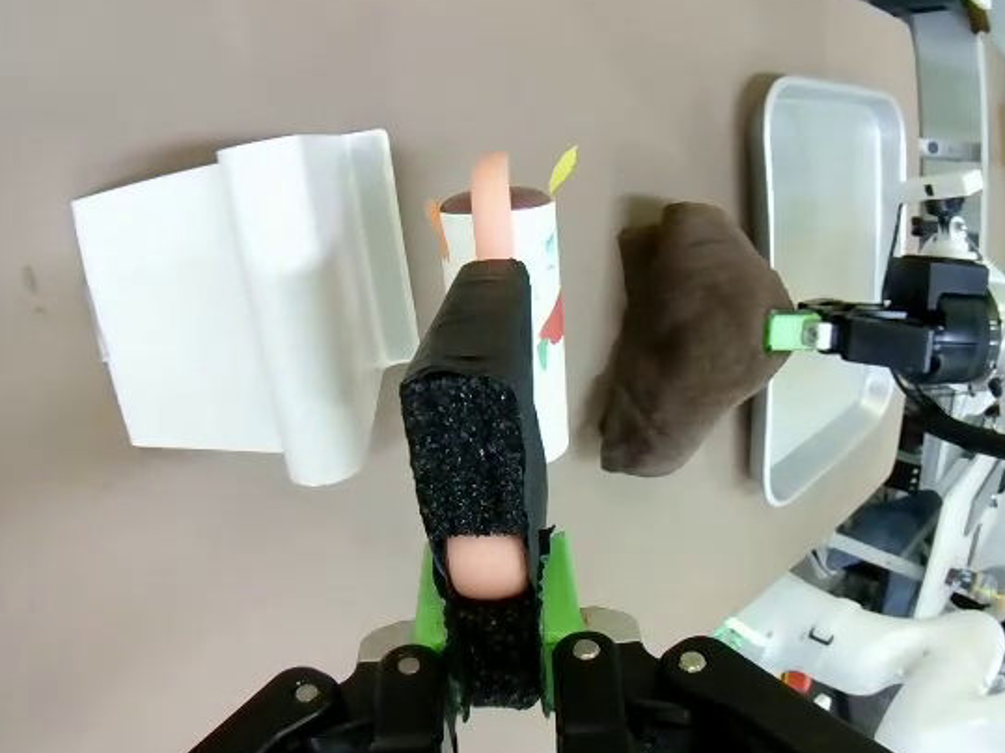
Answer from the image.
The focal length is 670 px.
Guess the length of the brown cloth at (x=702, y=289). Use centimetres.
Somewhere around 15.6 cm.
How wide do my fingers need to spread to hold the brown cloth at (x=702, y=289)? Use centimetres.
That'd be about 9.0 cm.
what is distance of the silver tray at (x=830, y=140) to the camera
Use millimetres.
539 mm.
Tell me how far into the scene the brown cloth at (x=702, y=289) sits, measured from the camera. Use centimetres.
That's 37.8 cm.
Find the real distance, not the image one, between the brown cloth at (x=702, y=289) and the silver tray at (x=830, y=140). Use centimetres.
Close to 30.9 cm.
